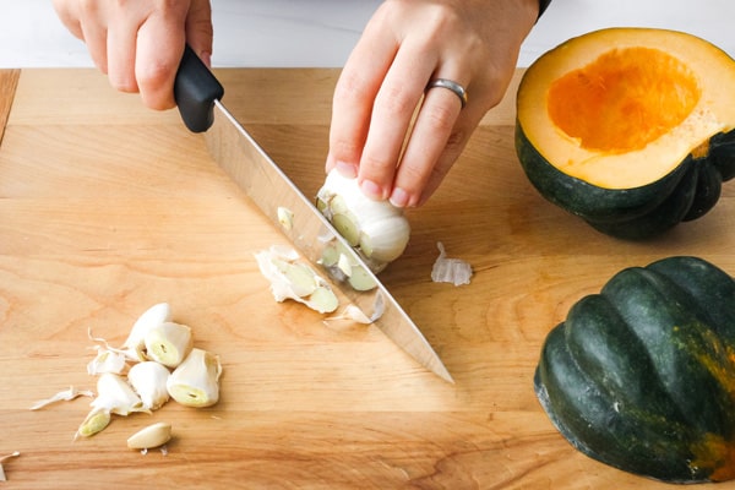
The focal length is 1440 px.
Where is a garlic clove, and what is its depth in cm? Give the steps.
Pixel: (143, 327)
Opposite edges: (129, 355), (164, 303)
Size in pixels = √((164 − 129)² + (355 − 303)²) = 63 px
Real size ≈ 3.1 cm
Depth = focal length × real size / size in pixels = 1440 × 3.1 / 63 = 70.9 cm
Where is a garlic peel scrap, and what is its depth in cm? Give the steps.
Pixel: (63, 397)
Opposite edges: (31, 407), (90, 390)
Size in pixels = √((90 − 31)² + (407 − 390)²) = 61 px
Real size ≈ 2.9 cm
Depth = focal length × real size / size in pixels = 1440 × 2.9 / 61 = 68.5 cm
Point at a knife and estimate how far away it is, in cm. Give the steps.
Pixel: (289, 197)
Opposite edges: (177, 72), (448, 381)
Size in pixels = √((448 − 177)² + (381 − 72)²) = 411 px
Real size ≈ 20.9 cm
Depth = focal length × real size / size in pixels = 1440 × 20.9 / 411 = 73.2 cm
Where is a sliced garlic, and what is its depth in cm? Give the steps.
Pixel: (295, 279)
Opposite edges: (257, 252), (335, 309)
Size in pixels = √((335 − 257)² + (309 − 252)²) = 97 px
Real size ≈ 4.8 cm
Depth = focal length × real size / size in pixels = 1440 × 4.8 / 97 = 71.3 cm
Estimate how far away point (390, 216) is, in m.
0.710
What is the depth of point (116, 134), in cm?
79.6
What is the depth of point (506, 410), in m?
0.680
